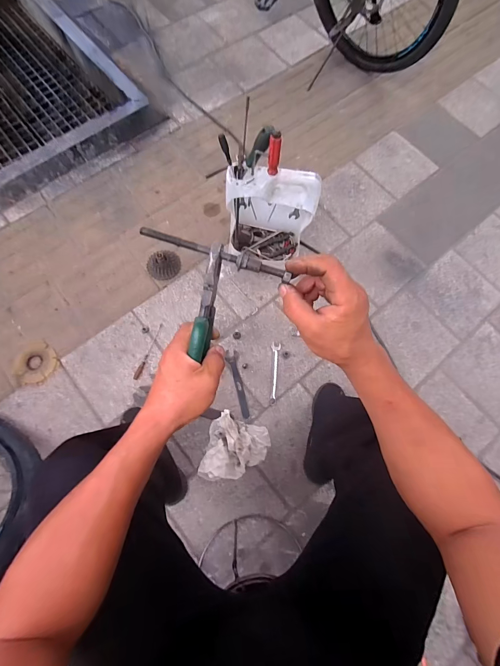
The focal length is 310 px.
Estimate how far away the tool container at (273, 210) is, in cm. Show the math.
Edges: (282, 168), (282, 268)
Real size parallel to the image plane ~ 29.0 cm
Size in the image = 268 - 168 = 100 px
Distance = focal length * real size / size in the image = 310 * 29.0 / 100 = 89.9 cm
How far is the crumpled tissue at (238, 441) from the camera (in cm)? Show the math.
Edges: (228, 410), (200, 477)
Real size parallel to the image plane ~ 19.8 cm
Size in the image = sqrt((228 - 200)**2 + (477 - 410)**2) = 73 px
Distance = focal length * real size / size in the image = 310 * 19.8 / 73 = 84.1 cm
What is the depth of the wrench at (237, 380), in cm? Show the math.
Edges: (228, 350), (247, 419)
Real size parallel to the image plane ~ 21.6 cm
Size in the image = sqrt((247 - 228)**2 + (419 - 350)**2) = 72 px
Distance = focal length * real size / size in the image = 310 * 21.6 / 72 = 93.0 cm
